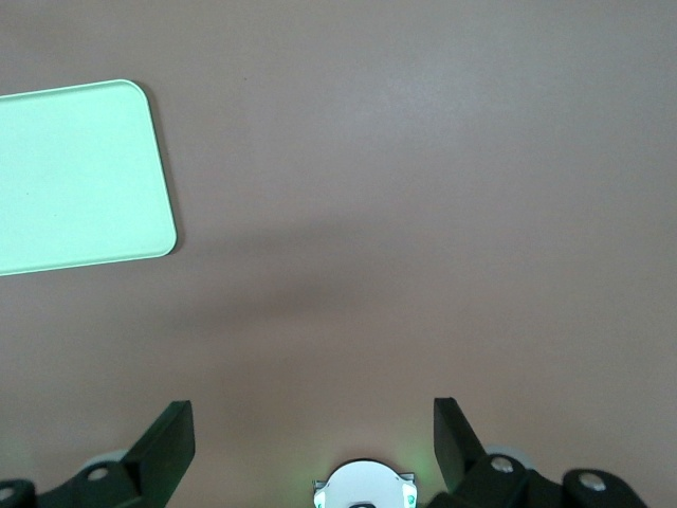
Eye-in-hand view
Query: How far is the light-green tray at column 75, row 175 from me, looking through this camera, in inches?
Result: 24.6 in
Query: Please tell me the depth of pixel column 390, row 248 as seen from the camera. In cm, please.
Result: 63.8 cm
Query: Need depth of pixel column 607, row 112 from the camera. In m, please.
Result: 0.580 m
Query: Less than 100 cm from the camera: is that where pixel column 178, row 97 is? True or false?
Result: true
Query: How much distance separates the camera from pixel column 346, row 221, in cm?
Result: 63.2 cm
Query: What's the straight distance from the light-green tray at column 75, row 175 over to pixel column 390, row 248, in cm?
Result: 49.9 cm
